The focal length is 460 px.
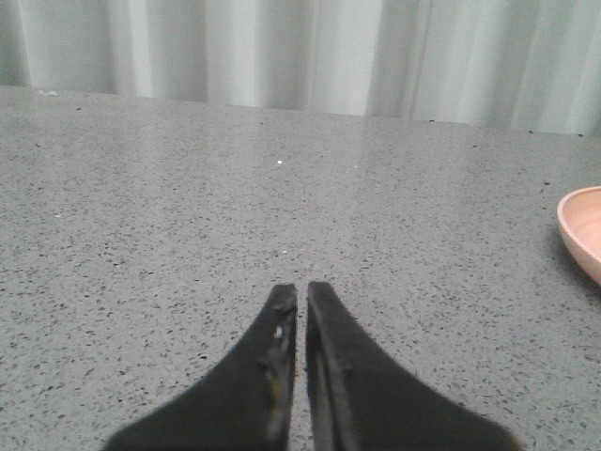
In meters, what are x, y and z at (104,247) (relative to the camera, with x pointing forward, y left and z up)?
(0.289, 0.122, -0.025)

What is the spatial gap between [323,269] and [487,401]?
116 millimetres

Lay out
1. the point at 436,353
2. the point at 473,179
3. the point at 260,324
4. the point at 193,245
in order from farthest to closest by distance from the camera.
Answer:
the point at 473,179 > the point at 193,245 > the point at 436,353 > the point at 260,324

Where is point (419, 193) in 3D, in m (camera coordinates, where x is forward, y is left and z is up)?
(0.402, -0.103, 0.012)

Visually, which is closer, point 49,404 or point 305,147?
point 49,404

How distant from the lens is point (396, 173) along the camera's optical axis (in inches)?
17.48

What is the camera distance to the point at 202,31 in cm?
60.1

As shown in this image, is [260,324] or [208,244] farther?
[208,244]

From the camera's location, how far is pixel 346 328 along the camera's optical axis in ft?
0.299

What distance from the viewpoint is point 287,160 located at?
45.6 centimetres

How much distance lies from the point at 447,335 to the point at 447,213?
0.498ft

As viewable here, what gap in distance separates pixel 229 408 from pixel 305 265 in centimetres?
22.1

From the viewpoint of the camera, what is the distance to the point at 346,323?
9.4 centimetres

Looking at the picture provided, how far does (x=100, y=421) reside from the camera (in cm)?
17.8

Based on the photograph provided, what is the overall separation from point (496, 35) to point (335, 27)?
0.197m

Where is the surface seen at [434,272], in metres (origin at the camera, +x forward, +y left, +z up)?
(0.288, -0.083, -0.040)

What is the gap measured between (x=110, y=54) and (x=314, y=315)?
62.9 cm

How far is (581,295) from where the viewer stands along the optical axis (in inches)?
10.83

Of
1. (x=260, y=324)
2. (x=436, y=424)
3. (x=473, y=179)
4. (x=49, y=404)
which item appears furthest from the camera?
(x=473, y=179)

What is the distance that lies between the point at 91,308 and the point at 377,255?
17.0cm

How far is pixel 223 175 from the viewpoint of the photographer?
1.346ft

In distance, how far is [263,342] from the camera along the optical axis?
0.087 metres

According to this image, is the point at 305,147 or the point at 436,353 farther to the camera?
the point at 305,147
